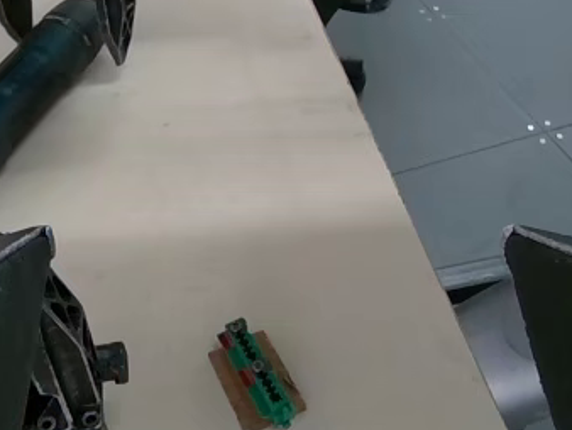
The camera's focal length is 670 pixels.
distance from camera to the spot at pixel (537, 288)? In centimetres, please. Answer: Looks like 9.4 centimetres.
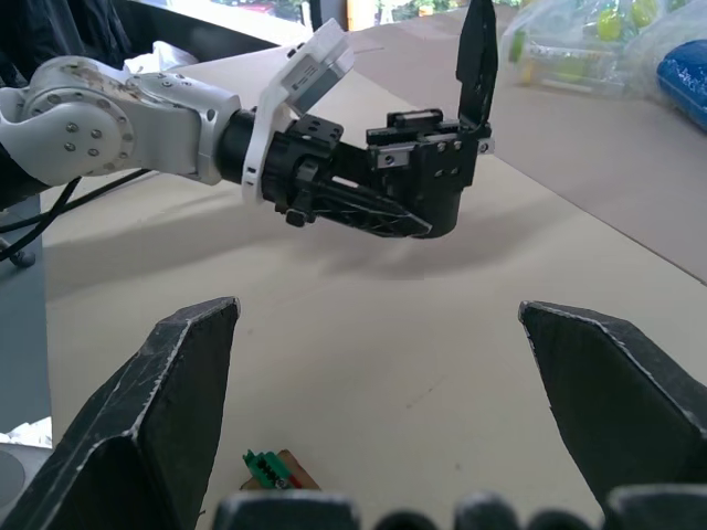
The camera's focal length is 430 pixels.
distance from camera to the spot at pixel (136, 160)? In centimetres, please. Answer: Looks like 25.6 centimetres.
